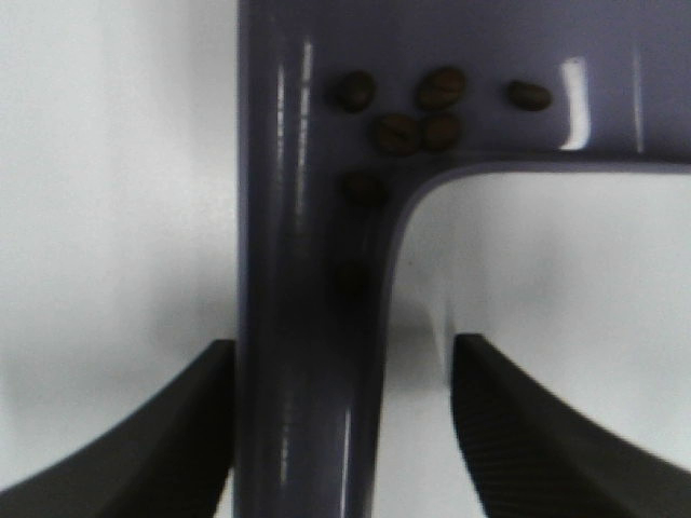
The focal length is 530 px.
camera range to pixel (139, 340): 0.129 meters
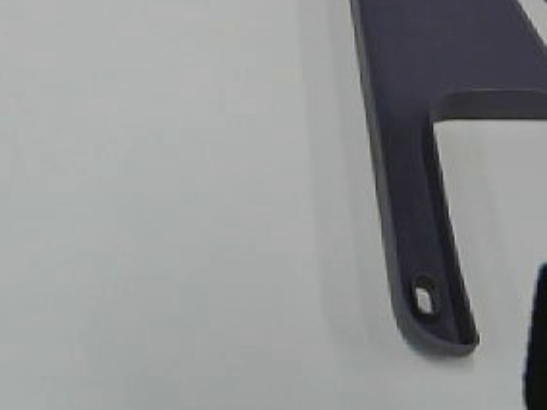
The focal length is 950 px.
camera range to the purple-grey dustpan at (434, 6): 0.444 meters
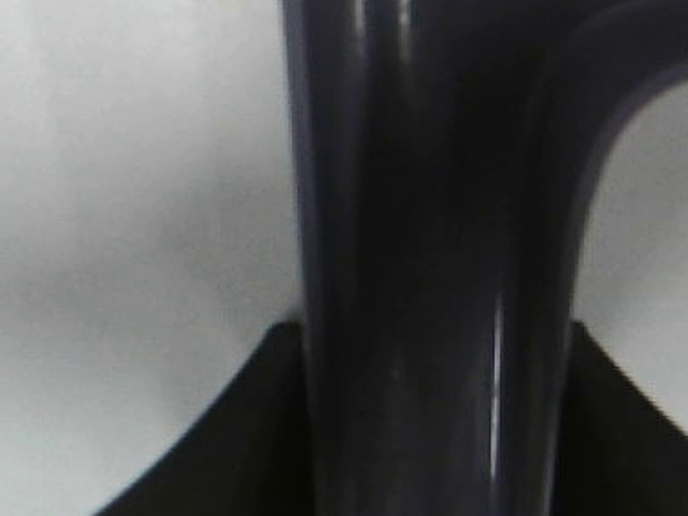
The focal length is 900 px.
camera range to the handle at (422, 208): 0.119 meters
